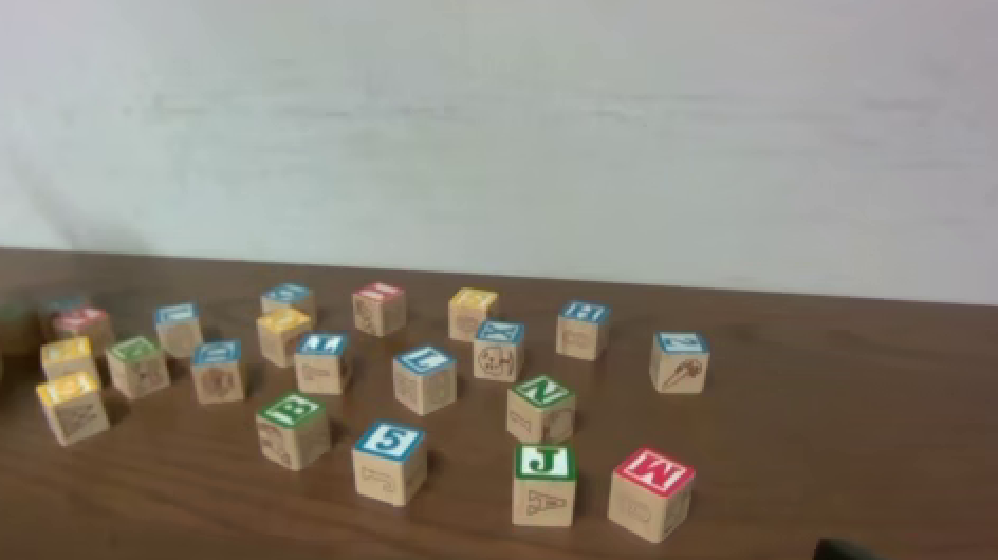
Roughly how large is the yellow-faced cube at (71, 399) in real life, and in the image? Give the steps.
Actual size ≈ 4.1 cm
Edges: (63, 376), (86, 437)
Apparent size = √((86 - 63)² + (437 - 376)²) = 65 px
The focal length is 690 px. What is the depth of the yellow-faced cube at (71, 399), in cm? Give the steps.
Depth = focal length × actual size / apparent size = 690 × 4.1 / 65 = 43.5 cm
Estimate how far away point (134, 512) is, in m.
0.367
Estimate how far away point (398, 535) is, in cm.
34.5
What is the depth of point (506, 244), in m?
0.611
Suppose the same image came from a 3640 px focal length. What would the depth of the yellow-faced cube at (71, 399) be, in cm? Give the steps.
Depth = focal length × actual size / apparent size = 3640 × 4.1 / 65 = 229.6 cm
